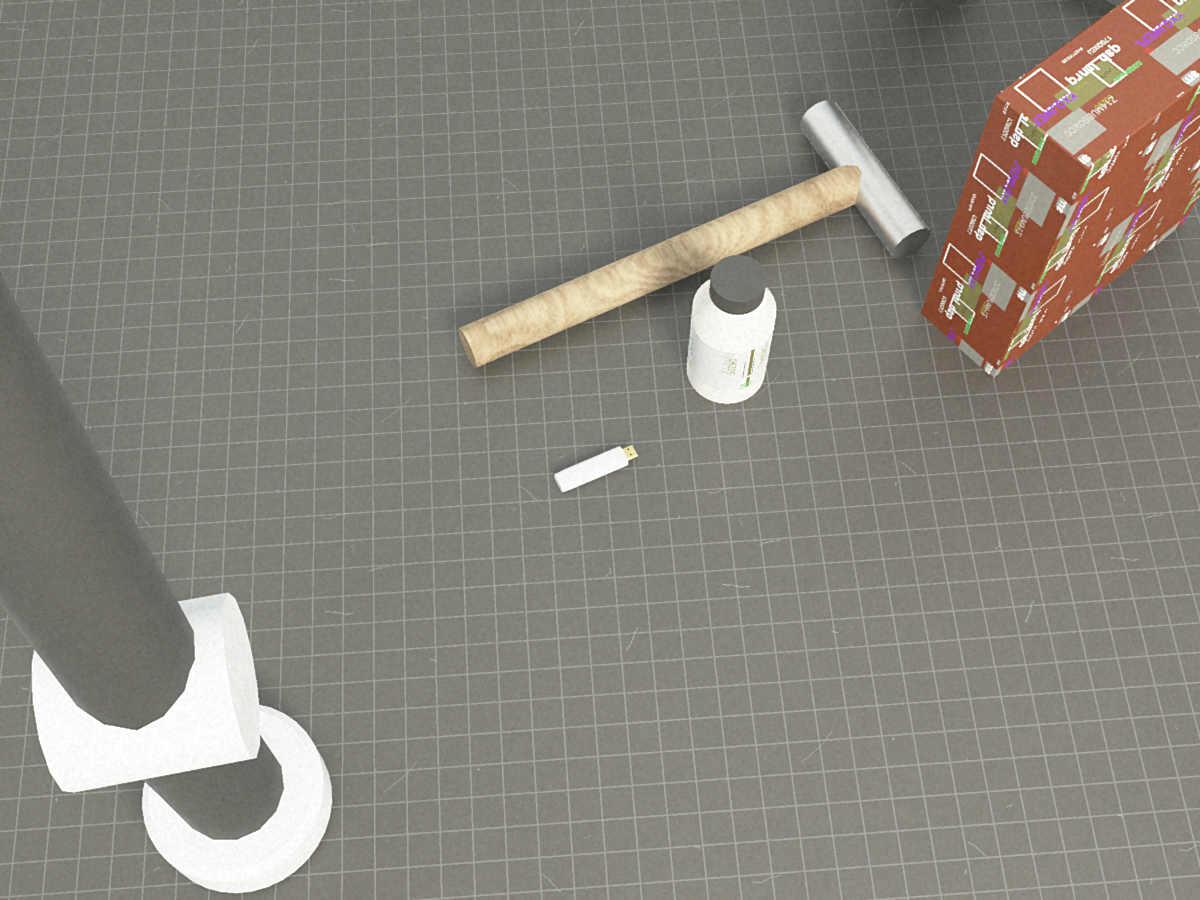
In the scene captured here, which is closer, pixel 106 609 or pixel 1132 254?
pixel 106 609

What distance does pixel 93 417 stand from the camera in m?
0.881

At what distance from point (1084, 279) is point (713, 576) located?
0.274m

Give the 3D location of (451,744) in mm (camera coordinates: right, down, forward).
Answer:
(-77, 153, 793)

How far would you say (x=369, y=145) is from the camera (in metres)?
0.971

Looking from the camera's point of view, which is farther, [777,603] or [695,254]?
[695,254]

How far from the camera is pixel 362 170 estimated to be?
962 mm

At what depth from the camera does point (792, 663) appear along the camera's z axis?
81.2 cm

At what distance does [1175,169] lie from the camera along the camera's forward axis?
32.71 inches

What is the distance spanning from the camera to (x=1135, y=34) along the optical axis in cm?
75.4

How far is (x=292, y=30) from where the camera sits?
1015mm

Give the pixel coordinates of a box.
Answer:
(1073, 180)

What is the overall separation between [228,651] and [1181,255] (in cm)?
63.4

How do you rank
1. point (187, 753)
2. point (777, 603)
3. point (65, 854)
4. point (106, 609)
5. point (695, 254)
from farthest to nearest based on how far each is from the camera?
point (695, 254) > point (777, 603) > point (65, 854) > point (187, 753) > point (106, 609)

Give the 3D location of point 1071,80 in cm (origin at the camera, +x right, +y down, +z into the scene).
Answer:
(22.9, -18.0, 74.1)

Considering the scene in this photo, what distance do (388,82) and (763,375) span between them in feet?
1.065

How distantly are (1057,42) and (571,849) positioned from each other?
0.617 m

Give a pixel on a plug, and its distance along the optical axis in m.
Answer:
(594,467), 0.858 m

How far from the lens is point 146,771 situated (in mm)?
597
